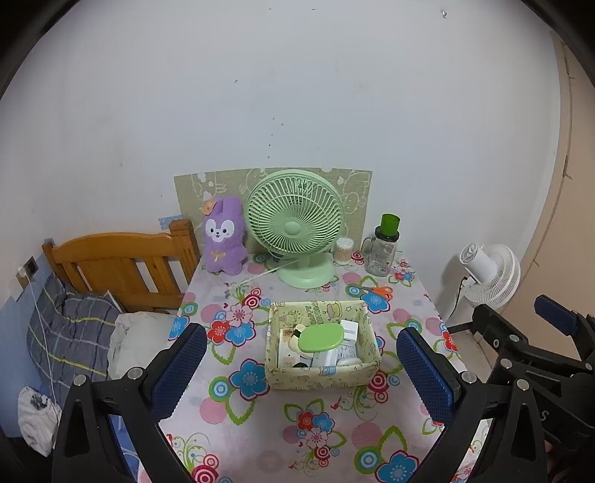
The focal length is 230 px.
Which of the green fan seen at x=294, y=210 or the green lid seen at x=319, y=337 could be photographed in full against the smaller backdrop?
the green lid

A snug case is made for the green lid and another for the green fan seen at x=294, y=210. Which case should the gripper reach for to store the green fan seen at x=294, y=210, the smaller box or the bigger box?
the bigger box

Switching this landscape shot to portrait by rotating it 90 degrees to the left, is the white fan seen at x=492, y=265 below or above the green lid?
above

If the true camera distance of the green lid were mistakenly recorded as the distance of the white fan seen at x=492, y=265, would the recorded value for the white fan seen at x=492, y=265 be too low or too high?
too low

If you cropped rows off the bottom of the photo one at a time, which of the green lid or the green fan seen at x=294, y=210 would disappear first?
the green lid

